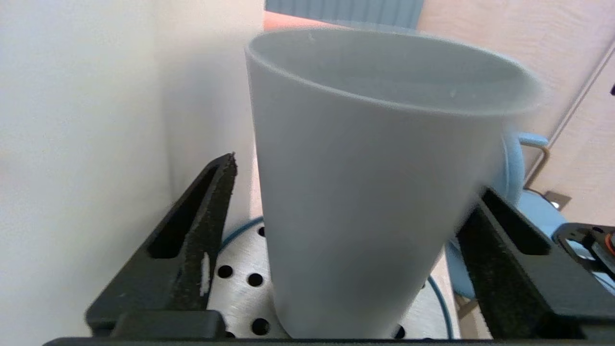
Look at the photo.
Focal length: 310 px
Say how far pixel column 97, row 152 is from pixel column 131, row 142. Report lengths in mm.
9 mm
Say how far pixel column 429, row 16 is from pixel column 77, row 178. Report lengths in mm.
1096 mm
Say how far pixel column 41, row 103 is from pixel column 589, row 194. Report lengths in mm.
1599 mm
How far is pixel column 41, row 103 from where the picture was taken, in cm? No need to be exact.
7 cm
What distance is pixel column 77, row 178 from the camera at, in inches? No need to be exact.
3 in
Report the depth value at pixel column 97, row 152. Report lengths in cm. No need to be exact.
9 cm
